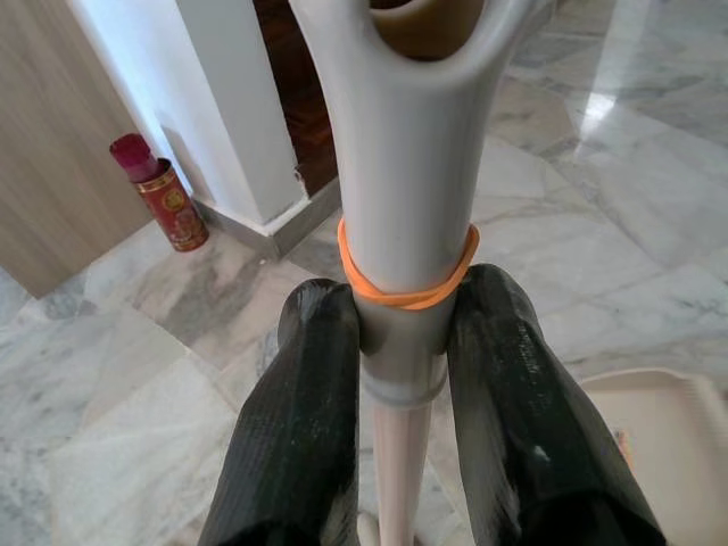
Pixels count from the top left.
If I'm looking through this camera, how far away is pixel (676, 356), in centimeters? I'd say 89.9 centimeters.
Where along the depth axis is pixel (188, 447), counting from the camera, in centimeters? Around 90.4 centimeters.
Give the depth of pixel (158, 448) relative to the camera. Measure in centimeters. Around 90.9 centimeters.
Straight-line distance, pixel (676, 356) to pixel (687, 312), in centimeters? The distance is about 11.9 centimeters.
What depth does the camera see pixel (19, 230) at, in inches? I'd estimate 44.5 inches.
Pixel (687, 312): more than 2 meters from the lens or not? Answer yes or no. No
